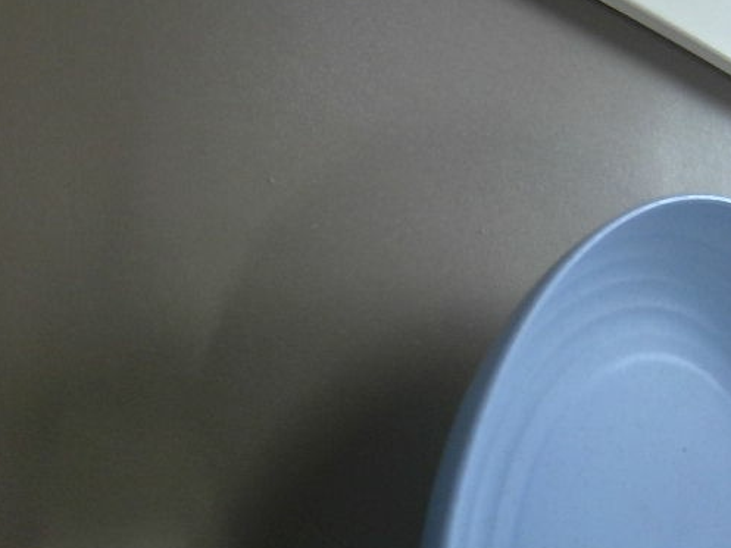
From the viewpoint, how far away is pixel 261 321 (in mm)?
188

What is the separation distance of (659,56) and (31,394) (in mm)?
267

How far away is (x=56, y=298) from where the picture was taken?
0.533 feet

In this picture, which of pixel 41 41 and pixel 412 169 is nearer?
pixel 41 41

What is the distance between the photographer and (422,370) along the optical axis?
0.699 feet

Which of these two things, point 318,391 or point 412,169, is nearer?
point 318,391

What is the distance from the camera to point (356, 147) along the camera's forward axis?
0.683ft

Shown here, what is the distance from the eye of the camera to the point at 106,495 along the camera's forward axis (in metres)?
0.16

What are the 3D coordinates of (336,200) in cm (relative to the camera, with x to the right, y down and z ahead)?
(-0.9, -2.2, 20.3)

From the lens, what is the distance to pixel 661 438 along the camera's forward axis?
225 millimetres

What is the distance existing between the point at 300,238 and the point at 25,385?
0.260ft

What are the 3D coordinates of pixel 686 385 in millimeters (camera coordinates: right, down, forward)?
(109, 38, 232)

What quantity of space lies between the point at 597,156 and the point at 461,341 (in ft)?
0.32

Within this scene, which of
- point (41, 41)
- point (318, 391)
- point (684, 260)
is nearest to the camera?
point (41, 41)

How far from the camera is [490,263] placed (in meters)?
0.23

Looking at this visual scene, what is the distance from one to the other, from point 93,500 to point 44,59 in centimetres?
10.7

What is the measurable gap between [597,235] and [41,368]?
141 millimetres

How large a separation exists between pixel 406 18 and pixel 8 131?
0.12 metres

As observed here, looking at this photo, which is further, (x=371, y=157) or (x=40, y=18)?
(x=371, y=157)

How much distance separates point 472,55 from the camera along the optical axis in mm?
235

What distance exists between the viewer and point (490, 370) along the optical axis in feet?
0.51

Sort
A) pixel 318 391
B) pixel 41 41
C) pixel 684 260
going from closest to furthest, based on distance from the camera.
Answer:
1. pixel 41 41
2. pixel 318 391
3. pixel 684 260

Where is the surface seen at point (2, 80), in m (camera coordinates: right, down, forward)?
(-0.085, -0.046, 0.160)
